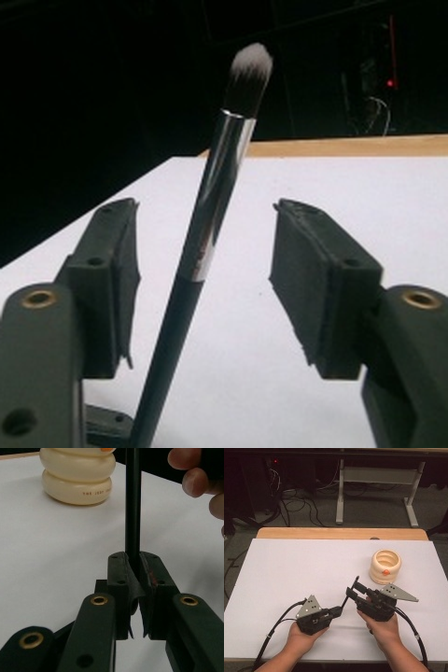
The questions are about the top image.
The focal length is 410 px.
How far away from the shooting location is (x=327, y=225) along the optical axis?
0.303 feet

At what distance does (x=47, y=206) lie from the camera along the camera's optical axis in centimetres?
119.2

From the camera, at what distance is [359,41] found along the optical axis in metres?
1.815

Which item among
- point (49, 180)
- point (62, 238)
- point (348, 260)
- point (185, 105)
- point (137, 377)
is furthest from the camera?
point (185, 105)

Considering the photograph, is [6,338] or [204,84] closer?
[6,338]

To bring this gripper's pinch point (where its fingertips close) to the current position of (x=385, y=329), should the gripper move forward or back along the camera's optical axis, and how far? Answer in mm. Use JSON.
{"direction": "back", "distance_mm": 43}

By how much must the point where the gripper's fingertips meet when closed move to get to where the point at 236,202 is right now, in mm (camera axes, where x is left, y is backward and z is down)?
(-16, -317, -29)

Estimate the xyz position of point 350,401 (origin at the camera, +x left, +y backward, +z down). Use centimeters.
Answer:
(-5.9, -20.2, 8.5)

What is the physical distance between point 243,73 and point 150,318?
9.82 inches

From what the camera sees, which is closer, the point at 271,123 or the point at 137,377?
the point at 137,377

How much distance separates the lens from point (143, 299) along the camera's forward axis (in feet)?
1.056

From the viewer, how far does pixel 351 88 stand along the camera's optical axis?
5.937ft

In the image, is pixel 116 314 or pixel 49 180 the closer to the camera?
pixel 116 314

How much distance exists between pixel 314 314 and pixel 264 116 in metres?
1.512

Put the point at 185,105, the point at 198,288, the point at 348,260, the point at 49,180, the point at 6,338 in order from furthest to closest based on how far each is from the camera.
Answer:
1. the point at 185,105
2. the point at 49,180
3. the point at 198,288
4. the point at 348,260
5. the point at 6,338

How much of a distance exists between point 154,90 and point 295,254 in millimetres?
1518

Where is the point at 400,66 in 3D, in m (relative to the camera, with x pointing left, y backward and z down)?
(-0.765, -1.882, -0.694)

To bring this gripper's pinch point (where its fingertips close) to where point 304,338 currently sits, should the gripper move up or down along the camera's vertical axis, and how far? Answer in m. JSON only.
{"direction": "down", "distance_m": 0.018}

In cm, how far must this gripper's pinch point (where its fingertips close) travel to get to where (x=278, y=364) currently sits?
14.4

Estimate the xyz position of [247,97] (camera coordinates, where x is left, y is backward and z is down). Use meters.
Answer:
(-0.004, -0.080, -0.025)

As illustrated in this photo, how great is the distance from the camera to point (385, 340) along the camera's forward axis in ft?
0.228

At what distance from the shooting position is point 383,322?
0.071 metres

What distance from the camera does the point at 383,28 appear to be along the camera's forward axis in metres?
1.840

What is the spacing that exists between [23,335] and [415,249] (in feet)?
0.914

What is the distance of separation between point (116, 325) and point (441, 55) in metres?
1.860

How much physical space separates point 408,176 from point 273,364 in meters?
0.231

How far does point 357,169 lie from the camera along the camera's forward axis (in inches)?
16.49
